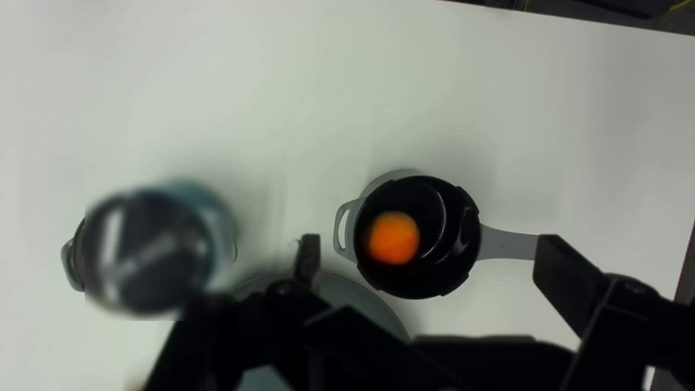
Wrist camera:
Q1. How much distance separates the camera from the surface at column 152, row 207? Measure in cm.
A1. 33.6 centimeters

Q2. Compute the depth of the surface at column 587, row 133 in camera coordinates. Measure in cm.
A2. 42.7 centimeters

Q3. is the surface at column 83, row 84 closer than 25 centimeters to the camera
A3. no

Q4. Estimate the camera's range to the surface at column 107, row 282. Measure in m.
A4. 0.337 meters

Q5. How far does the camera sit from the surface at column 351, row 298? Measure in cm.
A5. 43.1 centimeters

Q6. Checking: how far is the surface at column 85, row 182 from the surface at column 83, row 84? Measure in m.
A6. 0.099 meters

